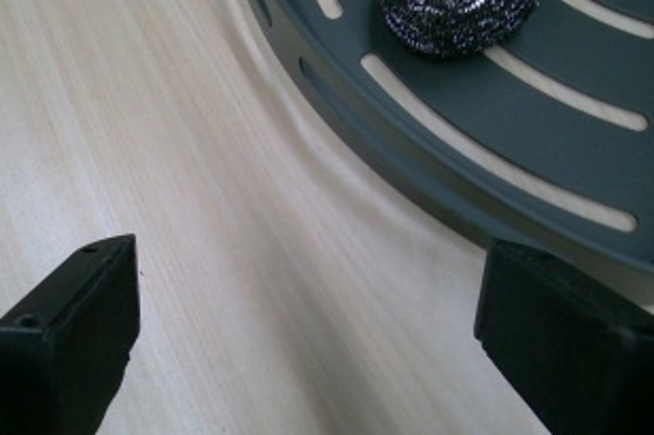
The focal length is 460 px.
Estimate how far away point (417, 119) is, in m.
0.18
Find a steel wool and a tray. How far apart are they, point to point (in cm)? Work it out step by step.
Steel wool: at (461, 9), depth ≈ 15.8 cm
Tray: at (557, 109), depth ≈ 17.7 cm
Difference across the image ≈ 5.4 cm
Depth difference = 17.7 − 15.8 = 1.9 cm
Total distance = √(difference across the image² + depth difference²) = √(5.4² + 1.9²) = 5.7 cm
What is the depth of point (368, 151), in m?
0.17
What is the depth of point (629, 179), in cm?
16.8
